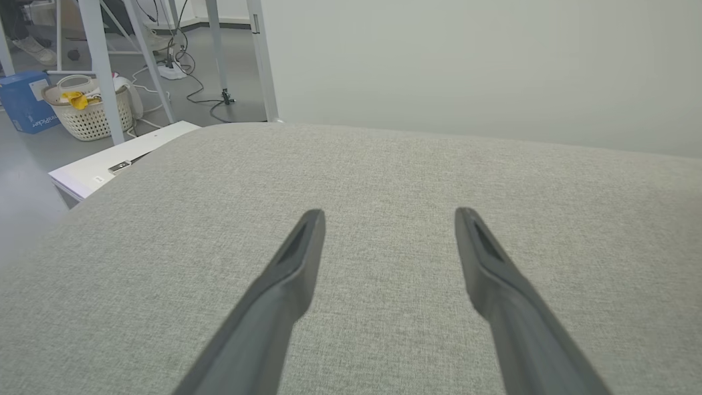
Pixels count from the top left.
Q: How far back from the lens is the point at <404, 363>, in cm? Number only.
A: 17.1
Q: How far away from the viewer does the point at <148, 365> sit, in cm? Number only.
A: 17.8
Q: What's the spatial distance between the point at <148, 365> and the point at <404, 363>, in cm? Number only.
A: 13.6
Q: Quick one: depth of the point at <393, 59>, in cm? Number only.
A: 56.5
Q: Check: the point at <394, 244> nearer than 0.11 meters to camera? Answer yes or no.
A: no
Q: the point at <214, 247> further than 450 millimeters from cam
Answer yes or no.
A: no
